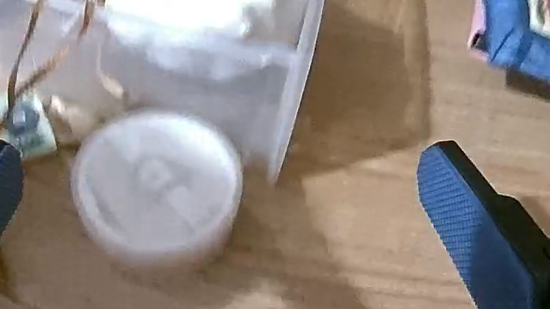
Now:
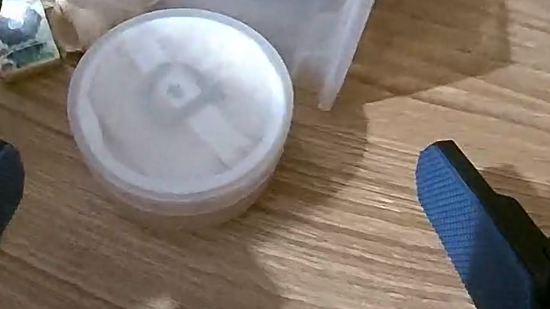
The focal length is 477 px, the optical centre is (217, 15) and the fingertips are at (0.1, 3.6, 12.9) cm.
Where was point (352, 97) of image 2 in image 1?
[292, 173]
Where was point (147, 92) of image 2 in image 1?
[132, 176]
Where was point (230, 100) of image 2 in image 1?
[194, 181]
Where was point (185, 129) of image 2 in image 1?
[161, 203]
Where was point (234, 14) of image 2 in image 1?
[196, 112]
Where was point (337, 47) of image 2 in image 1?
[276, 137]
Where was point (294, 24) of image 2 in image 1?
[242, 120]
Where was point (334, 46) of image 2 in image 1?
[274, 137]
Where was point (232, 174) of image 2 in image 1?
[198, 235]
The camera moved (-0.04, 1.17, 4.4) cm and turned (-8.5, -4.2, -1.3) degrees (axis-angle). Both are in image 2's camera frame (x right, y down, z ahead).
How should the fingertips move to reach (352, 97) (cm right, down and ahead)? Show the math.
Same point in image 1: (292, 173)
Lens distortion: small
Without the rotation = (292, 173) rotated by (8.5, 4.2, 1.3) degrees = (322, 101)
Disparity in x = 322 - 352 = -30 px
Pixels from centre = 322 - 217 = 105 px
Depth = (focal length · move right - pixels from centre · move ahead) / disparity = (477 · (-0.04) - 105 · 4.4) / (-30) = (-19.08 - 462) / (-30) = -481.08 / (-30) = 16.0 cm
Right of the camera ≈ 4.7 cm
Down from the camera ≈ 2.9 cm
Offset = (right, down, depth) - fingertips = (4.7, 2.9, 16.0) - (0.1, 3.6, 12.9) = (4.6, -0.7, 3.1) cm
Between the fingers? no
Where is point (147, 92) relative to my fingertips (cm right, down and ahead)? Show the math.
Same point in image 1: (132, 176)
Lens distortion: too large to triangulate
Depth ≈ 13.3 cm
Right of the camera = (x - centre x) · depth / focal length = (147 - 217) · 13.3 / 477 = -2.0 cm
Down from the camera = (y - centre y) · depth / focal length = (92 - 15) · 13.3 / 477 = 2.1 cm
Offset = (right, down, depth) - fingertips = (-2.0, 2.1, 13.3) - (0.1, 3.6, 12.9) = (-2.1, -1.5, 0.4) cm
Between the fingers? maybe
